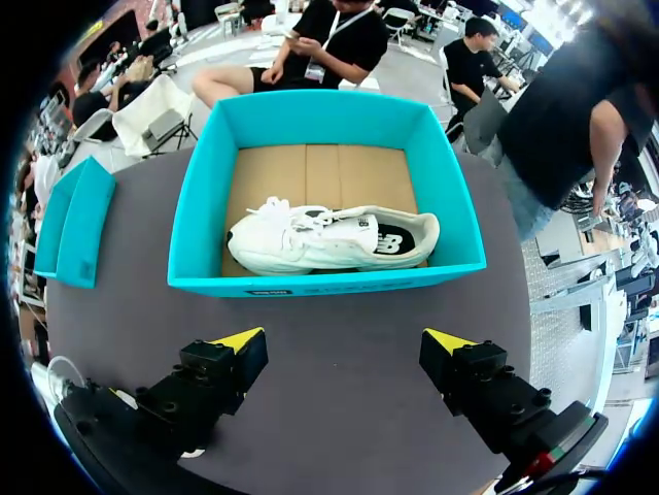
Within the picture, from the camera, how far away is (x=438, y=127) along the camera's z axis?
29.3 centimetres

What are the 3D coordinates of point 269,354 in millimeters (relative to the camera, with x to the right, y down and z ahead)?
(-116, 154, 294)

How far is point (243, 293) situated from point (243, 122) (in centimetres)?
29.5

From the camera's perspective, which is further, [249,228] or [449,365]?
[249,228]

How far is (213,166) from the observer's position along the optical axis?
26.9 cm

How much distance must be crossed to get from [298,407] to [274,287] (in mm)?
223

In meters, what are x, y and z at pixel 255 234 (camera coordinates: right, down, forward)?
(-0.116, -0.025, 0.266)

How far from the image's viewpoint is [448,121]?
4.248 feet

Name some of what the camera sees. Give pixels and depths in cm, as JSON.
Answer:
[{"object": "white shoe", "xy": [330, 238], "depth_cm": 24.5}, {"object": "teal shoebox", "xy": [324, 282], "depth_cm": 19.9}, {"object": "dark bench", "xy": [340, 422], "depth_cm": 27.7}]

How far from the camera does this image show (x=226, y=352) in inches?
2.57

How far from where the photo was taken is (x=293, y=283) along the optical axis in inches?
7.61

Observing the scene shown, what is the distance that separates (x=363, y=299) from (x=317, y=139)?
313 millimetres

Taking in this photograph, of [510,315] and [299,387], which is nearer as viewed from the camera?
[299,387]

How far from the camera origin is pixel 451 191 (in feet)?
0.946

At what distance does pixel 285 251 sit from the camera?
258mm

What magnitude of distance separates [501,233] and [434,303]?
0.273 meters

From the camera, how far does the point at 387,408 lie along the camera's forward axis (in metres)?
0.292
